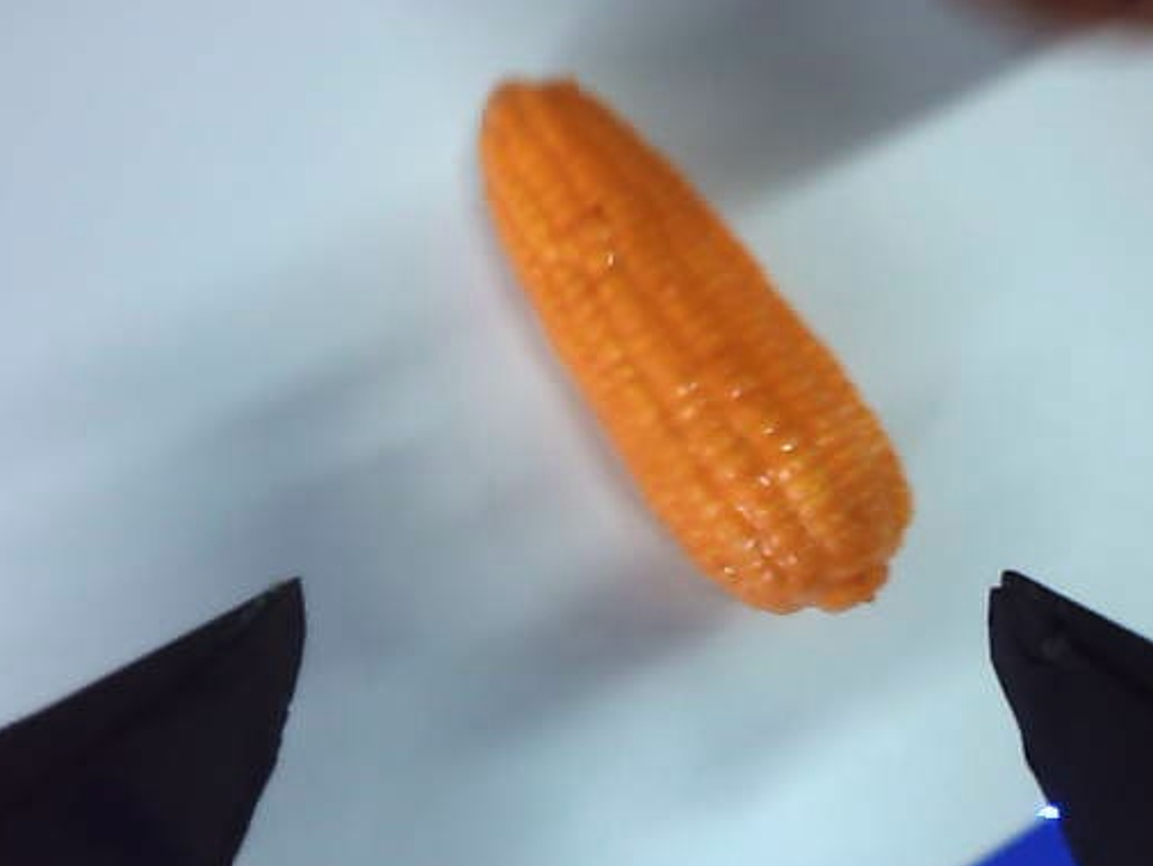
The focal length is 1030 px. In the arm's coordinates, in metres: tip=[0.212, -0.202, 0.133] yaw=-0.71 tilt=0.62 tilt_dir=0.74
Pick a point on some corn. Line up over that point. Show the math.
Corn: pixel (693, 379)
Going straight down, the gripper lands at: (608, 641)
Gap right in the picture ~ 0.013 m
Gap up in the picture ~ 0.047 m
Picture right, in the arm's axes = (cos(yaw), sin(yaw)) = (cos(-0.71), sin(-0.71)) = (0.758, -0.652)
Picture up, in the arm's axes = (-sin(yaw), cos(yaw)) = (0.652, 0.758)
Move = gap right * picture right + gap up * picture up = 0.013 * (0.758, -0.652) + 0.047 * (0.652, 0.758) = (0.040, 0.027) m
Target = tip + move = (0.212, -0.202) + (0.040, 0.027) = (0.252, -0.175) m
Length of the move = sqrt(0.040**2 + 0.027**2) = 0.048 m
Already lined up (within 0.02 m)? 0.048 >= 0.02, so no
